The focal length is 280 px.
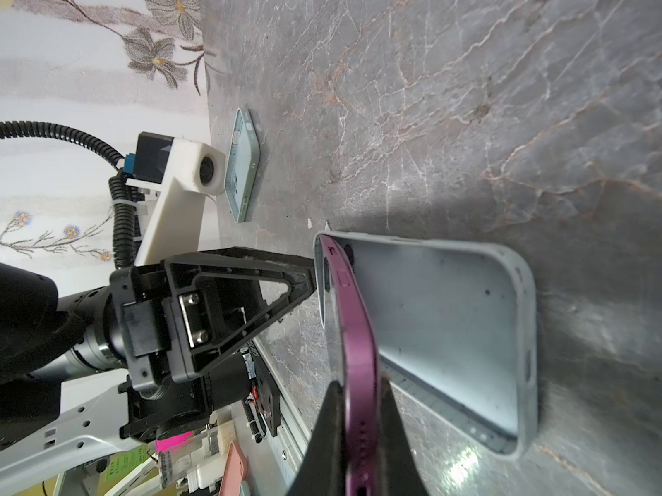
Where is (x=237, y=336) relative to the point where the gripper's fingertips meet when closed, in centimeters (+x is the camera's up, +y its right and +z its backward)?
(-0.2, -6.4, -8.2)

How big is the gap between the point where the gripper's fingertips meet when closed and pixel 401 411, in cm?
8.6

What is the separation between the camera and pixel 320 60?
0.633ft

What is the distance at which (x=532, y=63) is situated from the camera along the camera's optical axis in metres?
0.082

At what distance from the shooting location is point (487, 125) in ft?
0.320

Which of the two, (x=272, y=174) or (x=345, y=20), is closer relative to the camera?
(x=345, y=20)

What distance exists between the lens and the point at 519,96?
0.087m

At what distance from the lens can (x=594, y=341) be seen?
0.078 m

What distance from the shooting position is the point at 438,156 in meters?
0.118

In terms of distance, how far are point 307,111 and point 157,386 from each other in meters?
0.195

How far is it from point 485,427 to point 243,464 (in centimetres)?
65.8

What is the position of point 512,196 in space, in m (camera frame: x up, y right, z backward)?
(0.017, 0.064, -0.093)

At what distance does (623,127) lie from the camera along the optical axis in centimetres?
6.6

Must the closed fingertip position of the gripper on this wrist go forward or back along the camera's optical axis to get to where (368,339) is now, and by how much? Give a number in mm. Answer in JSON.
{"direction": "back", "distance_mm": 19}

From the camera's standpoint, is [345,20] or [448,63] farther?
[345,20]

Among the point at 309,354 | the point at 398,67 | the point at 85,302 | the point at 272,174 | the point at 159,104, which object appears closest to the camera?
the point at 398,67

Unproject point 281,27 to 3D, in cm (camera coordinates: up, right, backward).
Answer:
(17.9, -4.1, -24.2)

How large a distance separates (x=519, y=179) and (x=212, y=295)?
170 millimetres

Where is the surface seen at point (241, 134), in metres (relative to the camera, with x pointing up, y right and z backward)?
(0.141, -0.114, -0.378)

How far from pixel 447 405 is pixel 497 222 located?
0.261 ft

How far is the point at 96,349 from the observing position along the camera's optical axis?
20.1 centimetres

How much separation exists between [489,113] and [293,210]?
193 mm

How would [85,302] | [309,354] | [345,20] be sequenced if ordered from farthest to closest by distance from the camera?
1. [309,354]
2. [85,302]
3. [345,20]

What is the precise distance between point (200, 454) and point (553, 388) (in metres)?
0.842

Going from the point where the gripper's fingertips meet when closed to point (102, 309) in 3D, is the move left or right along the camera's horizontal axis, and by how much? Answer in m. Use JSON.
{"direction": "left", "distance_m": 0.156}

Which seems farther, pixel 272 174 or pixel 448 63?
pixel 272 174

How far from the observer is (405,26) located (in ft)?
0.409
